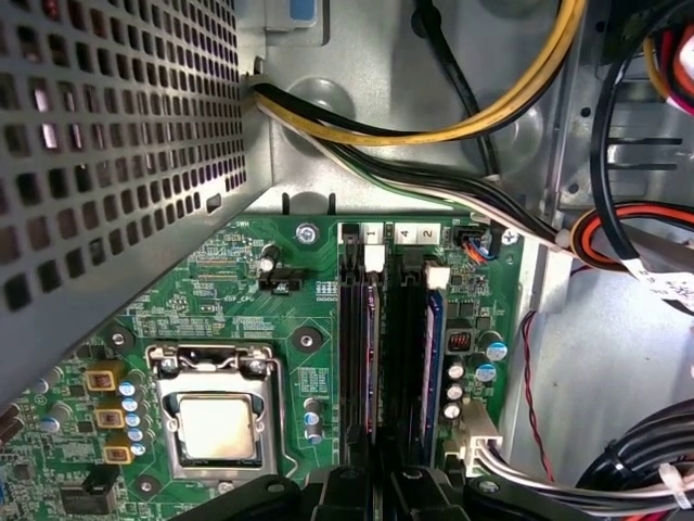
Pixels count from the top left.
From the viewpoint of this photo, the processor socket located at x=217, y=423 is 7 inches away.
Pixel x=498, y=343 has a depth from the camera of 6 inches.
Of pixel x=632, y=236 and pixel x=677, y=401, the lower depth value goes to pixel x=632, y=236.
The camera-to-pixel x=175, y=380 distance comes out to 7 inches.
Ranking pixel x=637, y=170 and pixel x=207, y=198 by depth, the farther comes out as pixel x=637, y=170.
